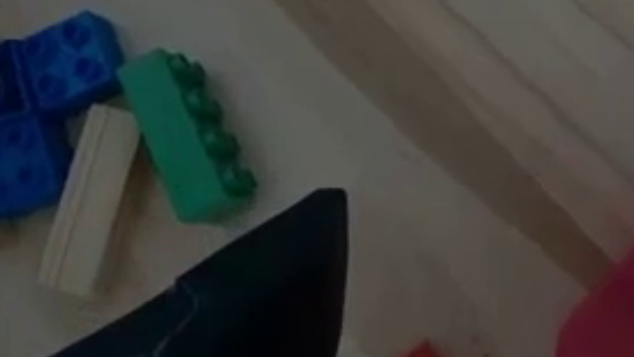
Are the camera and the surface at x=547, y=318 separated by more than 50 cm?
nope
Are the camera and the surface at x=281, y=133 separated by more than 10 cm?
yep
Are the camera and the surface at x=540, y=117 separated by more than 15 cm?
yep
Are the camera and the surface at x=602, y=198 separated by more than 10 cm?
yep
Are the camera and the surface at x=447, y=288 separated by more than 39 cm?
nope
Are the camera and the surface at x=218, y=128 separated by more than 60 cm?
nope
